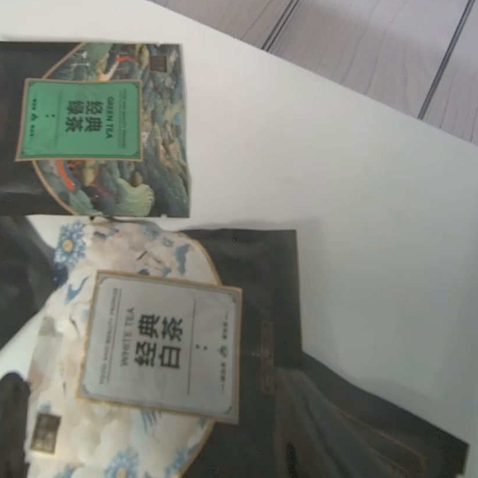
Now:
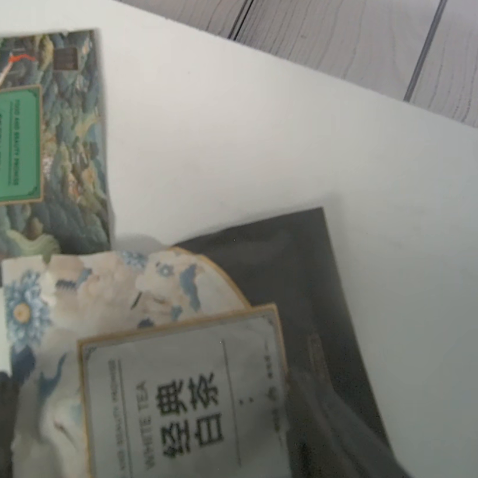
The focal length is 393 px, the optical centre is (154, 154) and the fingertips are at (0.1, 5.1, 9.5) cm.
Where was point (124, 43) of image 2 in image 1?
[201, 55]
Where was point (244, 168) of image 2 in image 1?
[286, 152]
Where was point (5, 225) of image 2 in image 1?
[116, 174]
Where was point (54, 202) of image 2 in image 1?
[150, 163]
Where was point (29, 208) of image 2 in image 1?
[133, 165]
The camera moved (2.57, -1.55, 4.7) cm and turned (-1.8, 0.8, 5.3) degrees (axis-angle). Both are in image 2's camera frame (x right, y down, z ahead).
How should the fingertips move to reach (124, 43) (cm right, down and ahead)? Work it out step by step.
Same point in image 1: (201, 55)
Lens distortion: small
With the camera's turn undone = (201, 55) rotated by (1.8, -0.8, -5.3) degrees = (186, 38)
Disparity in x = 186 - 124 = 62 px
Pixels from centre = 186 - 154 = 32 px
Depth = (focal length * move right - pixels from centre * move ahead) / disparity = (393 * 2.57 - 32 * 4.7) / 62 = (1010.01 - 150.4) / 62 = 859.61 / 62 = 13.9 cm
Right of the camera ~ -1.1 cm
Down from the camera ~ -3.7 cm
Offset = (right, down, depth) - fingertips = (-1.1, -3.7, 13.9) - (0.1, 5.1, 9.5) = (-1.2, -8.8, 4.4) cm
Between the fingers? no
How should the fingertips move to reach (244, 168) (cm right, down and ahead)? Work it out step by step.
Same point in image 1: (286, 152)
Lens distortion: small
With the camera's turn undone = (286, 152) rotated by (1.8, -0.8, -5.3) degrees = (279, 128)
Disparity in y = 128 - 168 = -40 px
Pixels from centre = 128 - 154 = -26 px
Depth = (focal length * move down - pixels from centre * move ahead) / disparity = (393 * (-1.55) - (-26) * 4.7) / (-40) = (-609.15 - (-122.2)) / (-40) = -486.95 / (-40) = 12.2 cm
Right of the camera = (x - centre x) * depth / focal length = (244 - 154) * 12.2 / 393 = 2.8 cm
Down from the camera = (y - centre y) * depth / focal length = (168 - 154) * 12.2 / 393 = 0.4 cm
Offset = (right, down, depth) - fingertips = (2.8, 0.4, 12.2) - (0.1, 5.1, 9.5) = (2.7, -4.7, 2.7) cm
Between the fingers? no
